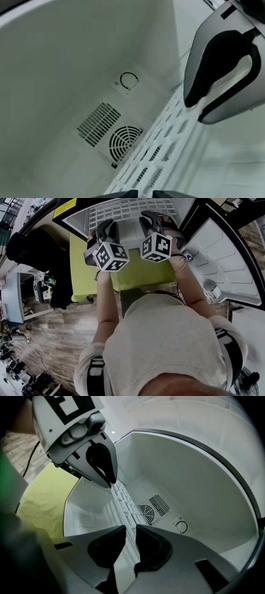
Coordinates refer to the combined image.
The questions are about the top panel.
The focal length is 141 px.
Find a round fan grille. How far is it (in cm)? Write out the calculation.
Position in the image: (124, 137)
Edges: (111, 155), (132, 126)
Size in pixels = √((132 − 111)² + (155 − 126)²) = 36 px
Actual size ≈ 7.4 cm
Distance from the camera = focal length × actual size ÷ size in pixels = 141 × 7.4 ÷ 36 = 29.0 cm
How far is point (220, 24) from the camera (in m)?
0.10
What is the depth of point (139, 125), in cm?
30.1
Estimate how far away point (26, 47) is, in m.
0.08
